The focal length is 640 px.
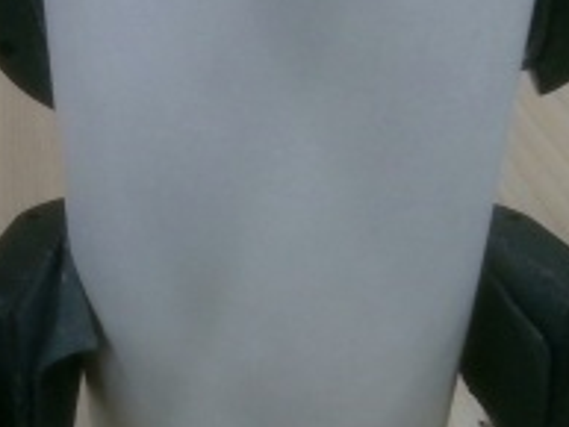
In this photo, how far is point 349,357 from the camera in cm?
6.1

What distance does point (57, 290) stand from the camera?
0.223ft

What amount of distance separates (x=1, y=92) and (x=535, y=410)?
0.202 m

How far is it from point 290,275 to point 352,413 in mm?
18

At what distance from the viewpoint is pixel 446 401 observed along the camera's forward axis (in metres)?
0.076

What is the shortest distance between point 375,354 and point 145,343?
0.072 feet

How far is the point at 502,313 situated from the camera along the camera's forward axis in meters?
0.075

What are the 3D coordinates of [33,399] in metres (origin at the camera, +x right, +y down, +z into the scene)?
(-0.025, 0.018, 0.061)

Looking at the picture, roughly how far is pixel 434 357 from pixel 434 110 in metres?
0.028

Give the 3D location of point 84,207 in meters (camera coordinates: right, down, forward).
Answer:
(-0.019, -0.001, 0.060)

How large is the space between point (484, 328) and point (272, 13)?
0.050 metres

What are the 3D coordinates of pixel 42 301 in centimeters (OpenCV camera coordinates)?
(-2.5, 0.9, 6.5)

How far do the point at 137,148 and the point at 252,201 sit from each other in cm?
1.0

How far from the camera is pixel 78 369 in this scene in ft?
0.231

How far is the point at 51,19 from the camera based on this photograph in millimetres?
54

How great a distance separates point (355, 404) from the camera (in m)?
0.064

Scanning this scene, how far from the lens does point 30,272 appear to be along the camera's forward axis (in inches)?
2.53

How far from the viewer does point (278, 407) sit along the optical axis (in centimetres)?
6.2
